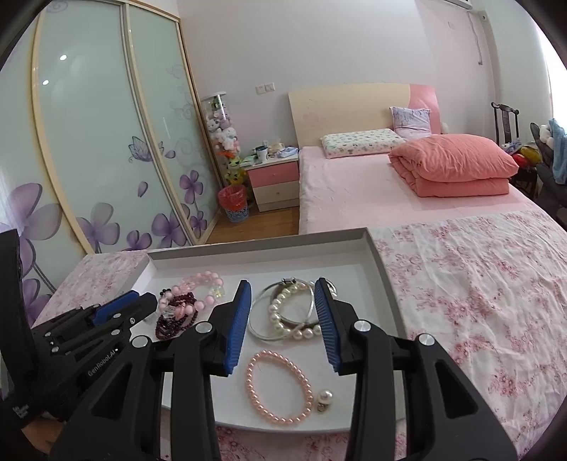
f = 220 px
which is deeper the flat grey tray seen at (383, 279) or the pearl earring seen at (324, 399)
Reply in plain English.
Measured from the camera, the farther of the flat grey tray seen at (383, 279) and the pearl earring seen at (324, 399) is the flat grey tray.
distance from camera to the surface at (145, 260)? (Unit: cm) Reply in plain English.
The image puts the surface at (145, 260) at a depth of 29cm.
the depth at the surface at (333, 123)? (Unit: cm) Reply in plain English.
The image puts the surface at (333, 123) at a depth of 176cm.
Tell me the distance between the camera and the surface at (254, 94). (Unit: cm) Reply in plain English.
The image puts the surface at (254, 94) at a depth of 174cm.
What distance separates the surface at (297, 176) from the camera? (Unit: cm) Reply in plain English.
Seen from the camera, the surface at (297, 176) lies at a depth of 178cm.
